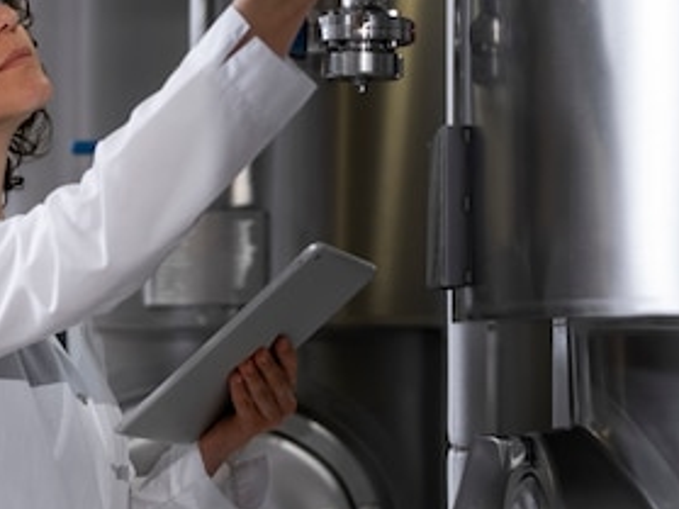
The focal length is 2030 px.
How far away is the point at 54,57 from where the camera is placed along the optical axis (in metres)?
2.01

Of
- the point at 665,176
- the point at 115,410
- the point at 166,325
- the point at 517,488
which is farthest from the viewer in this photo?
the point at 166,325

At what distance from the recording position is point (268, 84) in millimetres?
1222

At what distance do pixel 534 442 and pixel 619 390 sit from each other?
10cm

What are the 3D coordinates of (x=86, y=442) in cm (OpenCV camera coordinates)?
(-18, 13, 145)

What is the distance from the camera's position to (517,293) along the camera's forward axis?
4.14 feet

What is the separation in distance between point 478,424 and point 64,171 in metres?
0.67

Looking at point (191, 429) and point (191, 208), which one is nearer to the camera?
point (191, 208)

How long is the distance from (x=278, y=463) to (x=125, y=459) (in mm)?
533

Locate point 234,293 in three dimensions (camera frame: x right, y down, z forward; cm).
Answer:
(-10, 4, 197)

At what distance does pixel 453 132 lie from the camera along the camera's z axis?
55.4 inches

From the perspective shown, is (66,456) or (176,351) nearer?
(66,456)

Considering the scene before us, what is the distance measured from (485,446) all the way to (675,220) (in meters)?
0.38

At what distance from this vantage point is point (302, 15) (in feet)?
4.02

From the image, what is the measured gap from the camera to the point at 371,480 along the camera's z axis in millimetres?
2073

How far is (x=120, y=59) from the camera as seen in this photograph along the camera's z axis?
6.58 feet

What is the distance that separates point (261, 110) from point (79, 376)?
385 millimetres

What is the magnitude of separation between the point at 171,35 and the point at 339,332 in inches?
13.4

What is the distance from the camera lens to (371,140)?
2012 mm

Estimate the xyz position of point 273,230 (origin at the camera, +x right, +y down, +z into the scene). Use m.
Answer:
(-0.06, -0.02, 1.99)

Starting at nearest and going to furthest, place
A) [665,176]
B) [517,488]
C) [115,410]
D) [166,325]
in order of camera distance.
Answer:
[665,176] < [517,488] < [115,410] < [166,325]

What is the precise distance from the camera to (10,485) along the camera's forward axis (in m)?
1.37
